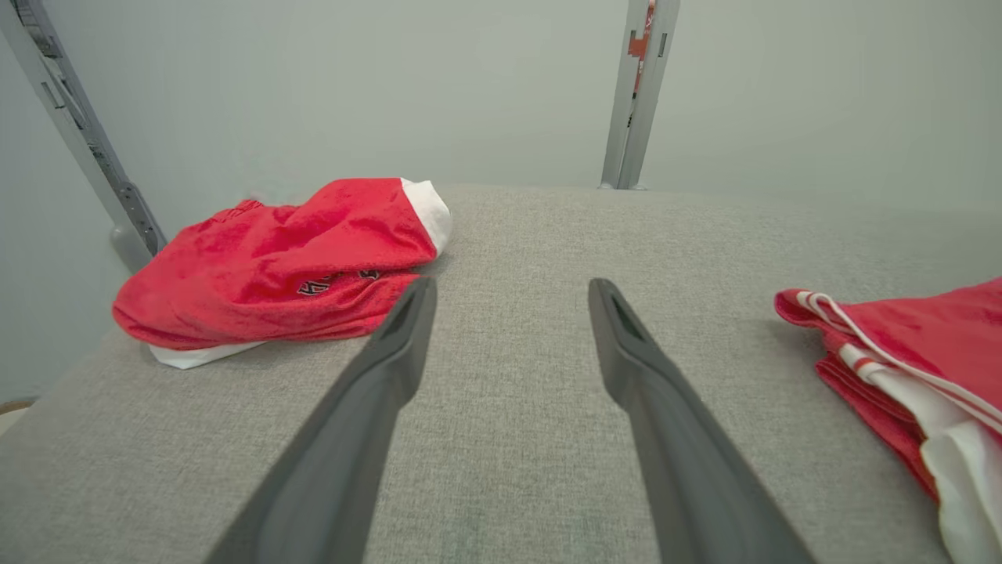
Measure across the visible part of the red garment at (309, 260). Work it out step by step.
Real size ≈ 20.2 cm
Endpoints: (135, 274), (439, 251)
Size in the image = √((439 − 135)² + (274 − 251)²) = 305 px
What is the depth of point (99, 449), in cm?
18.4
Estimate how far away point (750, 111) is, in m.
0.661
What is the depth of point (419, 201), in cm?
26.6
